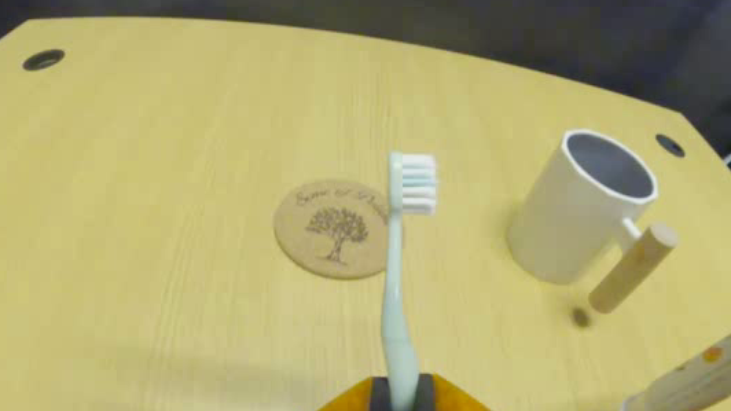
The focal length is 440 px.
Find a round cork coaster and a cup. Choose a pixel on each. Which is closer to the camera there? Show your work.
Round cork coaster: pixel (331, 216), depth: about 35.7 cm
Cup: pixel (595, 189), depth: about 27.8 cm
Compare the depths: 27.8 < 35.7
Answer: cup
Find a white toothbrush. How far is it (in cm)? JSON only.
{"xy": [399, 347], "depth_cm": 14.0}
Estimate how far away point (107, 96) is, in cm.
41.0
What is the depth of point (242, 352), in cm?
25.4
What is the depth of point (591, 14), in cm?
63.5
